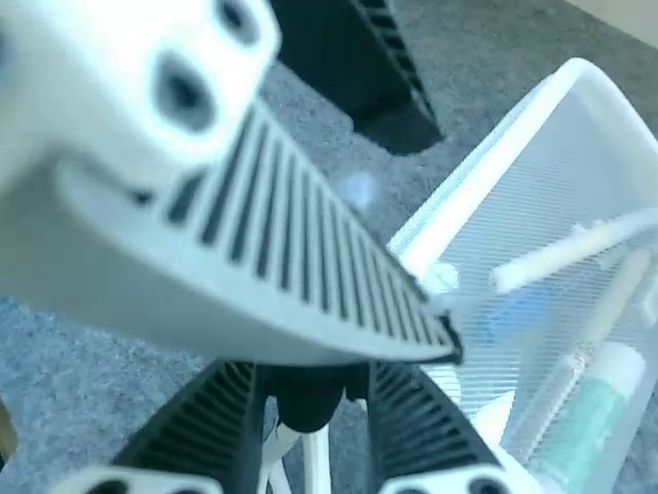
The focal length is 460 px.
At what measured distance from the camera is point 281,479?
18.0 cm

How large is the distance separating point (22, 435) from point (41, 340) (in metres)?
0.041

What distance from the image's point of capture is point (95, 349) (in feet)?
0.667

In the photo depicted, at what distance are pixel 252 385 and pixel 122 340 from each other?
13.3 cm

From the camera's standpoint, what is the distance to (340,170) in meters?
0.281

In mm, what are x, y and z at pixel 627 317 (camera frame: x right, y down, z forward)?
(147, 36, 240)

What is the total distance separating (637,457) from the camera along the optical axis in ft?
0.659

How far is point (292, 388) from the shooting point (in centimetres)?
11.6

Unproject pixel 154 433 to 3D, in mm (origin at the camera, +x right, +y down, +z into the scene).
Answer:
(-33, 33, 82)

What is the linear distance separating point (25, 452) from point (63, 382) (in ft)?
0.094

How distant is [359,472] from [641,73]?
385 millimetres

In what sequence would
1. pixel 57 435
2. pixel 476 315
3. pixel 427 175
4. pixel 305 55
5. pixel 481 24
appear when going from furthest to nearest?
pixel 481 24
pixel 427 175
pixel 476 315
pixel 57 435
pixel 305 55

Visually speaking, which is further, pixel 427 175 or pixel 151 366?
pixel 427 175

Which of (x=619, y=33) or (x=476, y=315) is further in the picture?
(x=619, y=33)

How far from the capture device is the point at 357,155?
0.289 m

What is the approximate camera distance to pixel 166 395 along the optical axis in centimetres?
19.6

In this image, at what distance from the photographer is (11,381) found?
19.1cm

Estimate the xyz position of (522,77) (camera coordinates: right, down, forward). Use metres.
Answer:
(0.137, -0.129, 0.354)

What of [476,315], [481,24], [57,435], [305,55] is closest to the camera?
[305,55]

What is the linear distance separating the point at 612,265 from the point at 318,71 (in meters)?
0.229

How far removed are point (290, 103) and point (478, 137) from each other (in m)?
0.127

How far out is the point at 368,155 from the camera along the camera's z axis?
0.290 metres

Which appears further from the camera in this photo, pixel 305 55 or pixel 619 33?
pixel 619 33
